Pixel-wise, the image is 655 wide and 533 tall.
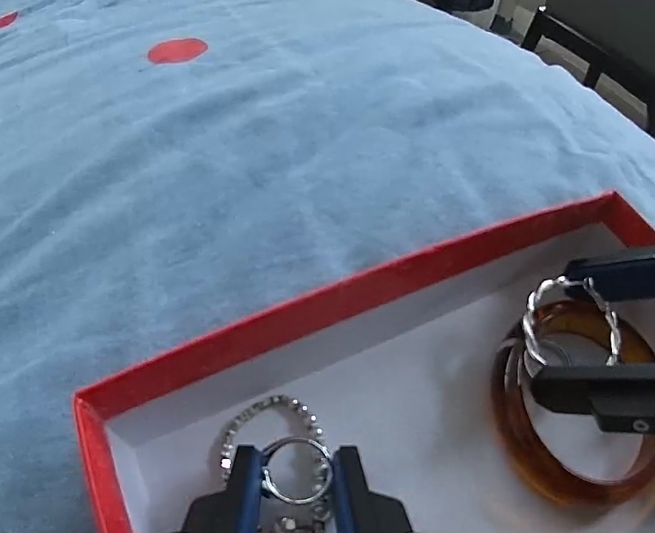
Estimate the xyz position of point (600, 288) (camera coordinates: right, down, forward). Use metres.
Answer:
(0.099, 0.004, 0.143)

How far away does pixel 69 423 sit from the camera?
0.374 ft

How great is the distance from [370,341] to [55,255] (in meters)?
0.13

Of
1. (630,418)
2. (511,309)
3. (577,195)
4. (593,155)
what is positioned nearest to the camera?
(630,418)

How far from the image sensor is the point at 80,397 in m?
0.09

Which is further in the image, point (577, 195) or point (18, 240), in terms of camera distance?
point (577, 195)

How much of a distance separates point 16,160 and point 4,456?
6.73 inches

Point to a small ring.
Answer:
[296, 470]

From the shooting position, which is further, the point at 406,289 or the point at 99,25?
the point at 99,25

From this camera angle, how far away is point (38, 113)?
239 millimetres

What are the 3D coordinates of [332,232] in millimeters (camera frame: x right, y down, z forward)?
(2, -13, 173)

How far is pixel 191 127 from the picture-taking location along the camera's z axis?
0.22m

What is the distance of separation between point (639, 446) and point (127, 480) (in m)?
0.17

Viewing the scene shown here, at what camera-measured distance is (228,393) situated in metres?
0.12

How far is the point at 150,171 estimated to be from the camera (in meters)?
0.19

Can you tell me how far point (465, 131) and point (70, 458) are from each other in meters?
0.23

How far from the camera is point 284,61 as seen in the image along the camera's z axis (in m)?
0.27

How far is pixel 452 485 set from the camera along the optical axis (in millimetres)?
116
